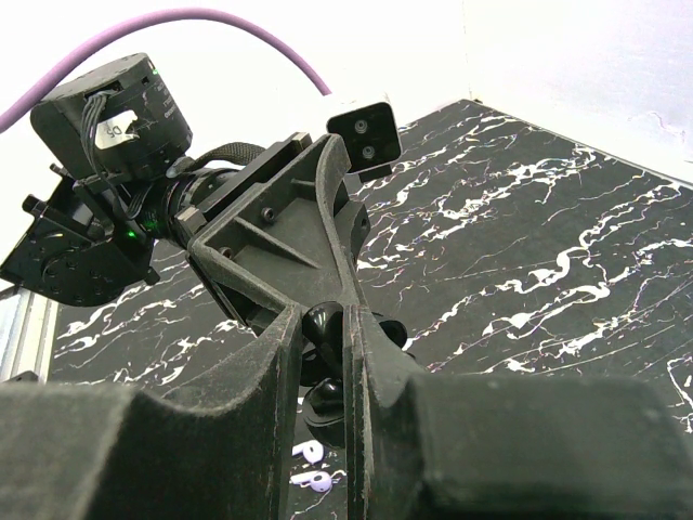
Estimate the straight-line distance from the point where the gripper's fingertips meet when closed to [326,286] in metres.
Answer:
0.027

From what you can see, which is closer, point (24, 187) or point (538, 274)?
point (538, 274)

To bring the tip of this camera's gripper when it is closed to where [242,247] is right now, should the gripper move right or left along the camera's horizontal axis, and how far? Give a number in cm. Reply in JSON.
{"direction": "left", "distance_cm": 4.1}

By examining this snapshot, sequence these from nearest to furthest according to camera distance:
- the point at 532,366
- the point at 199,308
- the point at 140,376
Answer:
the point at 532,366
the point at 140,376
the point at 199,308

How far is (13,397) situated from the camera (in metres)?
0.032

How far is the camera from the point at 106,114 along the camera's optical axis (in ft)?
0.703

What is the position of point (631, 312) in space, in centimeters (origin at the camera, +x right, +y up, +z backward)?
(24.1, -4.1, -35.7)

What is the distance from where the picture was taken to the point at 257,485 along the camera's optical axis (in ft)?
0.204

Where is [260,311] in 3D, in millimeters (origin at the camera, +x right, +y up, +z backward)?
(-41, -22, -202)

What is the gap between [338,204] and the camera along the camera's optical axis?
0.247m

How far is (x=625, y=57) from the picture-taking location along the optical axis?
0.481 metres

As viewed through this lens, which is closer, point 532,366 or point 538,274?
point 532,366

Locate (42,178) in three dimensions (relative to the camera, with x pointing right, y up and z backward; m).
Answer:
(-0.411, 0.116, -0.568)

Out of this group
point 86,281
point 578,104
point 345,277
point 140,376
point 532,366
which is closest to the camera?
point 345,277

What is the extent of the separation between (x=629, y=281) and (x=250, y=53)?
538 millimetres

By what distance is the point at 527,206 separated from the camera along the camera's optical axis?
0.490m

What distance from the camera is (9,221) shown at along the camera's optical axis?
1.902 feet

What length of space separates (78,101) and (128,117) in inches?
0.90

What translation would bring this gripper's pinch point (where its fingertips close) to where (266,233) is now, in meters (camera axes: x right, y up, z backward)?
(-0.028, 0.031, -0.043)

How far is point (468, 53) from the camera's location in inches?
28.14

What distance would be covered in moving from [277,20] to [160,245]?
359 mm

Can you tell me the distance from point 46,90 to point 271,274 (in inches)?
6.14

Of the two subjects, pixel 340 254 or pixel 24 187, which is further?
pixel 24 187

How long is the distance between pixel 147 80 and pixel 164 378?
1.022 feet

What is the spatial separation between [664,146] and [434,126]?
1.039ft

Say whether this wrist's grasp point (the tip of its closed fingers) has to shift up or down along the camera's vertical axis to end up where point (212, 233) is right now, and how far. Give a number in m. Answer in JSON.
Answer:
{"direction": "up", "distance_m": 0.030}

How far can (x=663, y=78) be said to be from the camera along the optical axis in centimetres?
45.6
